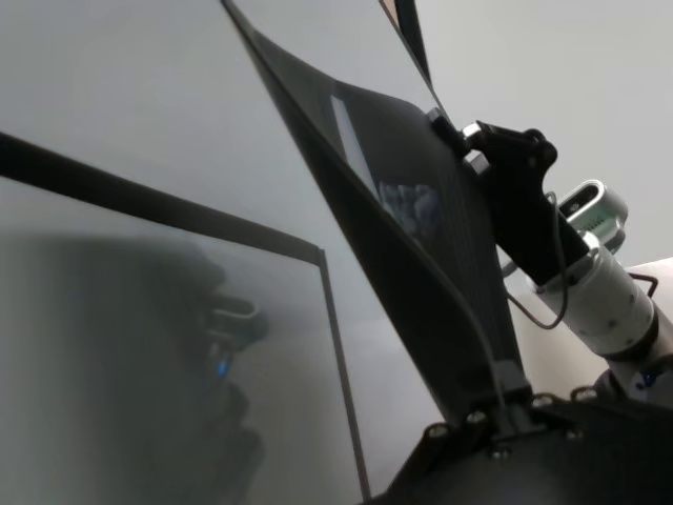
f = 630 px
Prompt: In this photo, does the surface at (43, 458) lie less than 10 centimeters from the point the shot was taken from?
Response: no

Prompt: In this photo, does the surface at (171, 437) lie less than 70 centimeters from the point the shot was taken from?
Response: yes

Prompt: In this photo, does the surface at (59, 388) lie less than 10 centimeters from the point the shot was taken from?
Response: no

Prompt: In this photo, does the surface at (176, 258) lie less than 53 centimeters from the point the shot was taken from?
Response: yes

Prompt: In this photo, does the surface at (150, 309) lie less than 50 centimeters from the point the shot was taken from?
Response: yes

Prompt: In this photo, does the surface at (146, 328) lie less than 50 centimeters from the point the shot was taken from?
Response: yes

